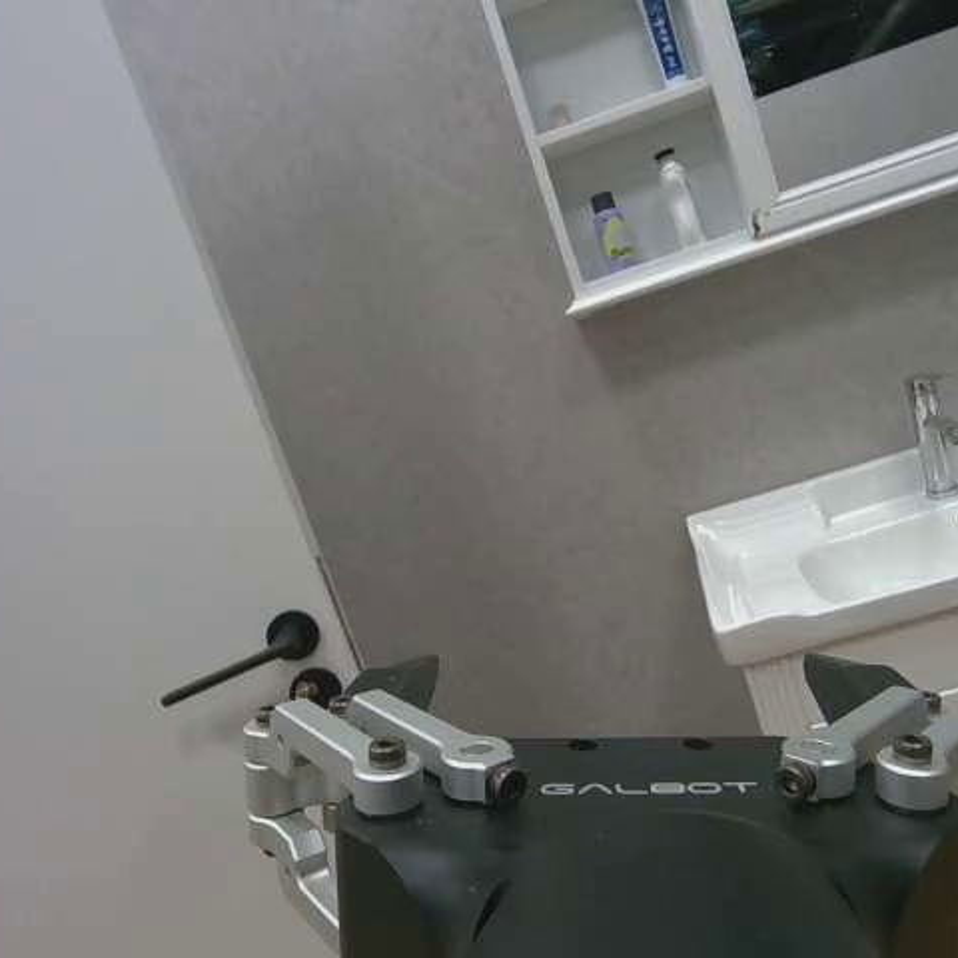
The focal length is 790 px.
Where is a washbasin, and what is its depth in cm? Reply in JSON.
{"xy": [821, 559], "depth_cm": 86.1}
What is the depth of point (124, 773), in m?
0.601
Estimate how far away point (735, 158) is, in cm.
81.7
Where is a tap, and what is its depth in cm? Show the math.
Pixel: (941, 430)
Edges: (930, 375), (952, 495)
Size in the image = √((952 − 930)² + (495 − 375)²) = 122 px
Actual size ≈ 14.2 cm
Depth = focal length × actual size / size in the image = 790 × 14.2 / 122 = 92.0 cm
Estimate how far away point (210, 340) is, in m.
0.574
